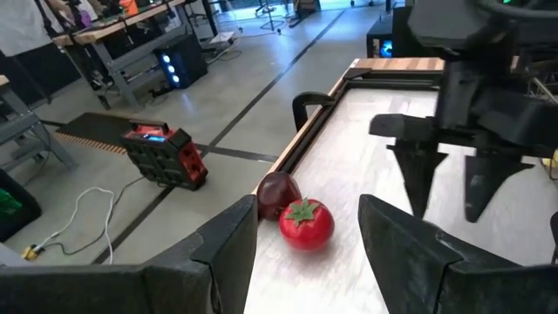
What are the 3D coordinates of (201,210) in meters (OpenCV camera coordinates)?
(-0.502, 0.317, 1.772)

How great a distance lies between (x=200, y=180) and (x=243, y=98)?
1258 millimetres

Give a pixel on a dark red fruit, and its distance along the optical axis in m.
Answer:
[278, 194], 0.404 m

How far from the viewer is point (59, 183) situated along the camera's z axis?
7.907 ft

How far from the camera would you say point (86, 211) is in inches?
79.81

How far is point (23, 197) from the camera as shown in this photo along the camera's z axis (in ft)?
6.747

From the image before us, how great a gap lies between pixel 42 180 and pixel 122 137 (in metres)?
1.342

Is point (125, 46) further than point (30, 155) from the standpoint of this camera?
Yes

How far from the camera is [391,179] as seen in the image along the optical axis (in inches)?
17.89

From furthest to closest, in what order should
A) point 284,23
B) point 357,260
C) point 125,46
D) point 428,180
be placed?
point 284,23 → point 125,46 → point 357,260 → point 428,180

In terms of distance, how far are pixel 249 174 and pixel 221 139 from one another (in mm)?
598

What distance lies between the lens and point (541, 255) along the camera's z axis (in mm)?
314

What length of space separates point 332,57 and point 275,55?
2.768ft

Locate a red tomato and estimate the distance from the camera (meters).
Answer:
[306,221], 0.350 meters

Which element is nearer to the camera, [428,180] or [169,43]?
[428,180]

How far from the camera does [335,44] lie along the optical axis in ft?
11.596

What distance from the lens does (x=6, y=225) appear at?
2.006 metres

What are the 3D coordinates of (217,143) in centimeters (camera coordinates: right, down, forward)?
(-53.1, -13.7, 233.9)

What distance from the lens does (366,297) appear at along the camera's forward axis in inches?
12.62
